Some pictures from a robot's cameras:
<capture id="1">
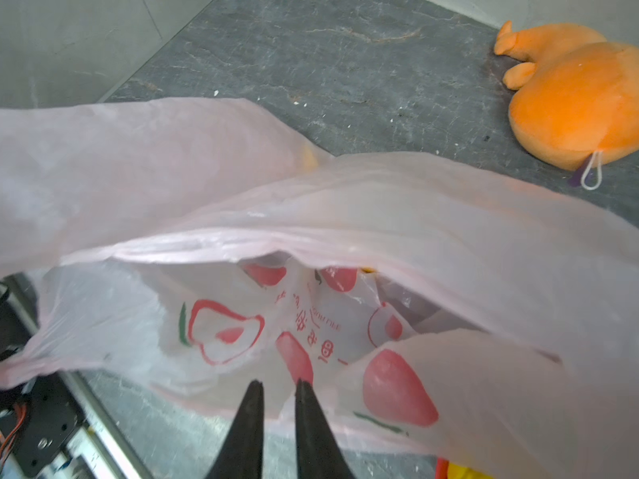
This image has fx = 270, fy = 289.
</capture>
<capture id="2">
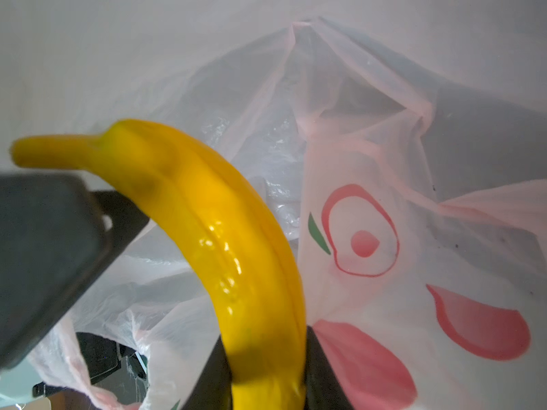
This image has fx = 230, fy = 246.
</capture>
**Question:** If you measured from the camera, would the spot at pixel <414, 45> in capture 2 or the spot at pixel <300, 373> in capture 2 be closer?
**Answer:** spot at pixel <300, 373> in capture 2

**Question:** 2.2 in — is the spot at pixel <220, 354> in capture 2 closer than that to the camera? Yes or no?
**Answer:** no

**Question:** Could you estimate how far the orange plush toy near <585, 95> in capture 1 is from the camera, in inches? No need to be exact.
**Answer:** 12

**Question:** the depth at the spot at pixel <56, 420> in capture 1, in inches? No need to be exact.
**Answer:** 10

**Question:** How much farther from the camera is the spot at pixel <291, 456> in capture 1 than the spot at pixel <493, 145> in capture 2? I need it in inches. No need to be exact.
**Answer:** 2

